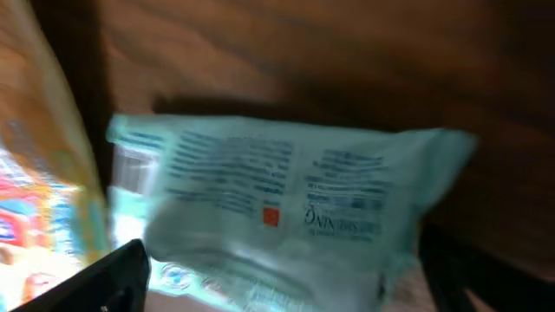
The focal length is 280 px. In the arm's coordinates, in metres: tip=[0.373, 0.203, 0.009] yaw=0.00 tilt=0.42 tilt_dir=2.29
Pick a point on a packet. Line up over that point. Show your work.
Packet: at (286, 199)
Where the gripper would land: (274, 258)
Error right in the picture ≈ 0.005 m
Error up in the picture ≈ 0.022 m
Picture right, in the arm's axes = (cos(yaw), sin(yaw)) = (cos(0.00), sin(0.00)) = (1.000, 0.000)
Picture up, in the arm's axes = (-sin(yaw), cos(yaw)) = (0.000, 1.000)
Move = error right × picture right + error up × picture up = 0.005 × (1.000, 0.000) + 0.022 × (0.000, 1.000) = (0.005, 0.022) m
Target = tip + move = (0.373, 0.203) + (0.005, 0.022) = (0.378, 0.225) m
Distance to move = √(0.005² + 0.022²) = 0.023 m
Lined up before the move (within 0.02 m)? 0.023 ≥ 0.02, so no
